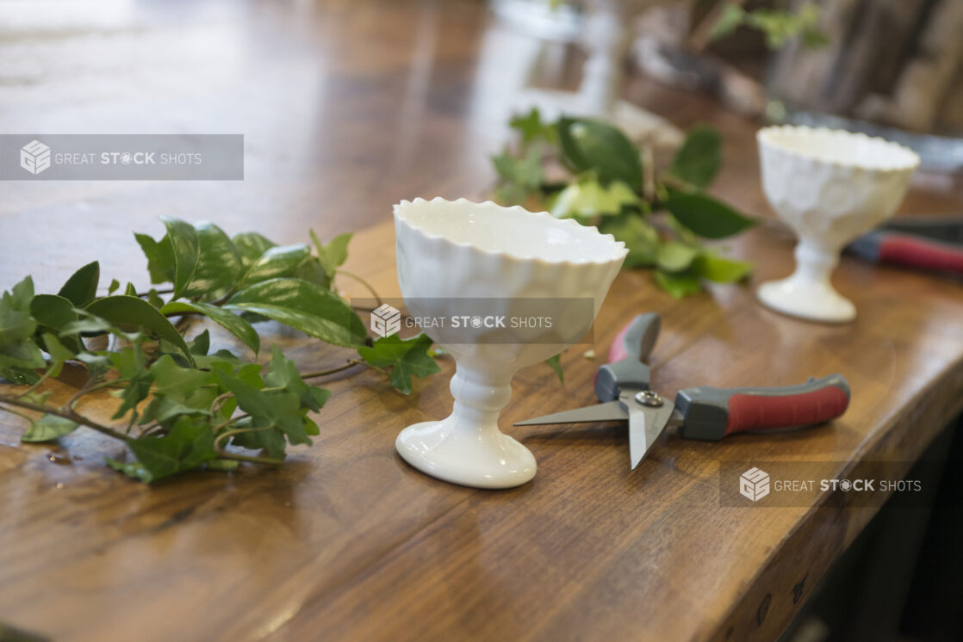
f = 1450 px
[request] Could you estimate how far the scalloped rim of goblet near (506, 252) is from the camera, in centimeters?
[reply] 64.2 centimeters
[request] So how far is the scalloped rim of goblet near (506, 252) from the goblet base near (466, 454), in centimeters?
[reply] 10.3 centimeters
[request] Please tell me how long the scalloped rim of goblet near (506, 252) is. I need it in centimeters.
[reply] 10.9 centimeters
[request] In the real world, how long is the goblet base near (466, 454), in centimeters?
[reply] 6.8 centimeters
[request] How wide is the red and grey shear handle near (760, 407) where the fingers would close on it, in centimeters?
[reply] 2.2 centimeters
[request] From this vantage point, how far off is the goblet base near (466, 454), in centimeters?
[reply] 68.1 centimeters
[request] The white ceramic goblet near (496, 354), length end to end, in centimeters?
[reply] 13.1 centimeters
